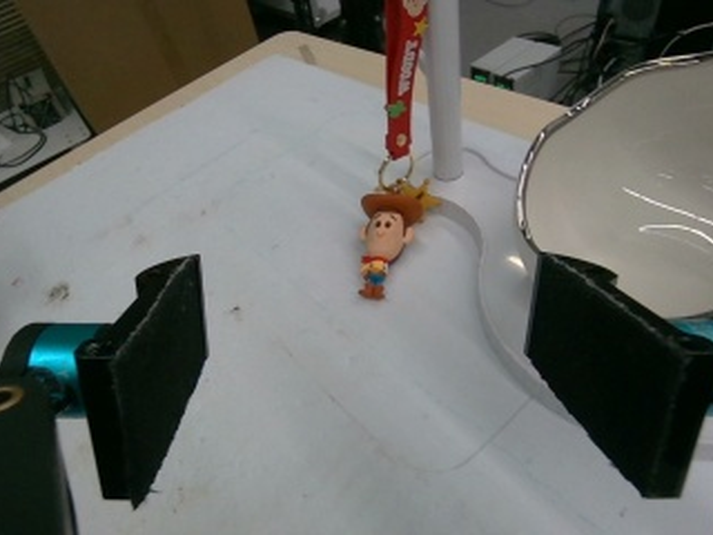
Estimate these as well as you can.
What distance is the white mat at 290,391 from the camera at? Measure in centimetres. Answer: about 26.2 centimetres
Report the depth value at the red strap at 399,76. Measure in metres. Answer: about 0.279 metres
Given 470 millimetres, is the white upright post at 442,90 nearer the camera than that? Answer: yes
